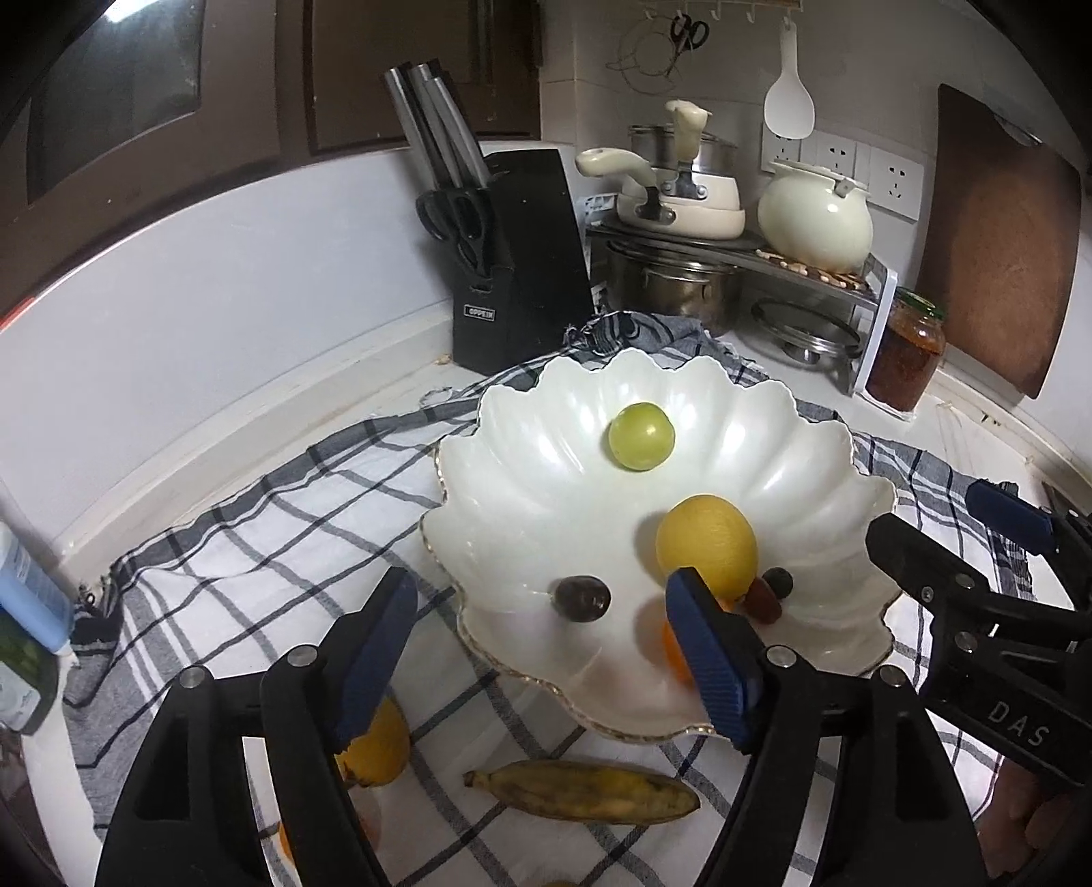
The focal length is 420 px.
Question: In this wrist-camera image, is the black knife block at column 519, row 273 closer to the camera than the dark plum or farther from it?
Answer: farther

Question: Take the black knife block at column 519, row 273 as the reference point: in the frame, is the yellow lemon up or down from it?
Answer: down

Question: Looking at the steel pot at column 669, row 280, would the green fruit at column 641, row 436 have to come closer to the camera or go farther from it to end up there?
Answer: farther

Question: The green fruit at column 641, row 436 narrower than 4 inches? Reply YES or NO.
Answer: YES

